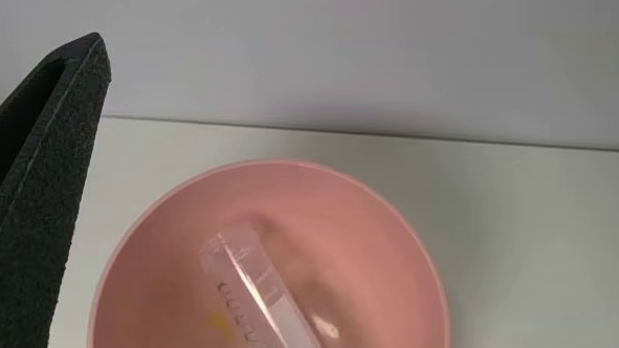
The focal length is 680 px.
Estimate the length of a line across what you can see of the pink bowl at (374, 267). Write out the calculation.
Physical span ≈ 14.9 cm
Opposite edges: (95, 298), (445, 298)
Span in pixels = 445 - 95 = 350 px
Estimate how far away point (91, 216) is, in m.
0.386
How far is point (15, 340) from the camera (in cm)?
8.0
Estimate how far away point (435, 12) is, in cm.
33.2
